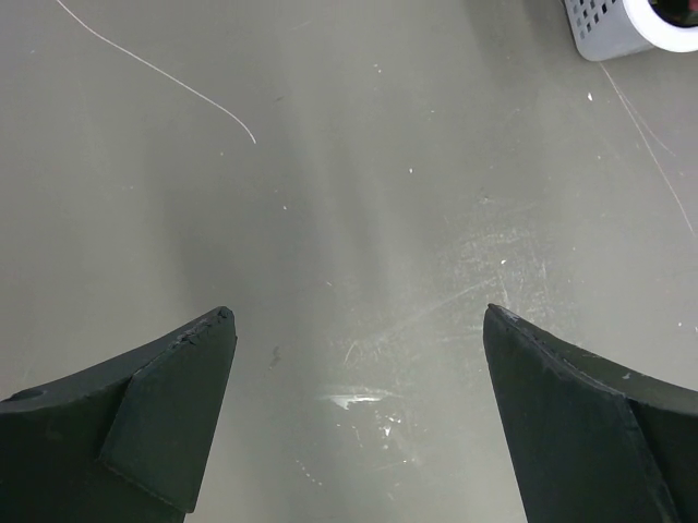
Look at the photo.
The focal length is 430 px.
Input: Checking: how far is pixel x=82, y=134 from my camera right now? Report lengths in cm.
Output: 32.1 centimeters or so.
Input: Checking: how far is pixel x=79, y=82 from my camera right now? Report lengths in cm.
Output: 32.1 centimeters or so.
Input: Checking: how far is pixel x=426, y=81 from my camera right now? Report lengths in cm.
Output: 34.6 centimeters or so.
Input: Checking: how far is pixel x=123, y=325 from my camera right now? Report lengths in cm.
Output: 32.3 centimeters or so.
Input: Checking: how far is pixel x=16, y=59 from my camera right now? Report lengths in cm.
Output: 31.7 centimeters or so.
Input: Checking: how far is pixel x=36, y=422 from my camera right now? Report lengths in cm.
Output: 5.9 centimeters or so.
Input: Please estimate how far pixel x=16, y=59 lies from pixel x=82, y=134. Report lengths in cm.
Output: Looks like 7.2 centimeters.
Input: Give me the range from the camera to pixel x=452, y=64. Report lengths in cm.
Output: 34.8 centimeters or so.
